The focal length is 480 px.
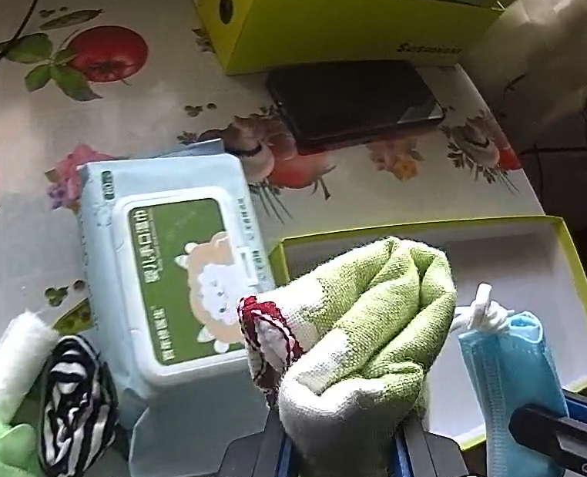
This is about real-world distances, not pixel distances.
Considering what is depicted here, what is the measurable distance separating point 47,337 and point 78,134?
153mm

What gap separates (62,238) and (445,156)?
0.33m

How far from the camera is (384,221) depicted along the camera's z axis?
1.189 ft

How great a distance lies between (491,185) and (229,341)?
0.33 metres

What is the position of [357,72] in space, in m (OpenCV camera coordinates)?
(0.056, -0.153, 0.413)

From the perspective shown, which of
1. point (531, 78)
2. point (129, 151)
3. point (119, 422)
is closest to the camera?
point (119, 422)

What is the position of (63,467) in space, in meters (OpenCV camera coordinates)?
(-0.117, 0.109, 0.194)

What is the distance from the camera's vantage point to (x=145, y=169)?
0.808ft

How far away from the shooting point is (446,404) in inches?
12.13

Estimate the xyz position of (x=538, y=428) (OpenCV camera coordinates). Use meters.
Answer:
(0.095, 0.073, 0.157)

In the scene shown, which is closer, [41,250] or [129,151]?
[41,250]

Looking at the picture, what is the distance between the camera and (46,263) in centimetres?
26.2

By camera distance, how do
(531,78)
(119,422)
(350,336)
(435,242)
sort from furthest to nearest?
(531,78) → (435,242) → (119,422) → (350,336)

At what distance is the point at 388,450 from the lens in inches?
3.77

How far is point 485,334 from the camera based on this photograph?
0.539 feet

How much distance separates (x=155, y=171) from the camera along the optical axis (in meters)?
0.25

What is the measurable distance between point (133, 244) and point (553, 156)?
73.9 cm

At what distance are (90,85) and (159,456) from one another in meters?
0.27

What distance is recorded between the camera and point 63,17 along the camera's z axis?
34.4 centimetres

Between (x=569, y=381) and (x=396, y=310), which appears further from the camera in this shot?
(x=569, y=381)

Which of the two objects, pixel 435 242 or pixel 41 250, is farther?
pixel 435 242

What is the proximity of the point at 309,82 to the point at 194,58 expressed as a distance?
0.10m

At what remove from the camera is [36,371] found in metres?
0.21
